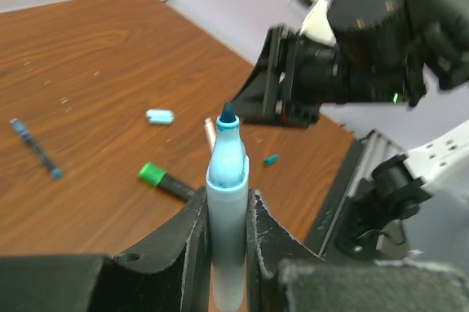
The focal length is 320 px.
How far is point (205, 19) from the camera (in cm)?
90.8
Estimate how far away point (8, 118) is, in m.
0.462
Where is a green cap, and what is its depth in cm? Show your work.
Position in the image: (150, 173)
Edges: (142, 168), (161, 179)
Apparent size = sqrt((161 - 142)^2 + (179 - 168)^2) = 22 px
Physical size ≈ 3.3 cm
Distance = focal length * physical size / apparent size = 320 * 3.3 / 22 = 48.0 cm
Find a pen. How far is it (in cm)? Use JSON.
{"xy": [18, 126], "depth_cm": 45.5}
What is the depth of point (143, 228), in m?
0.433
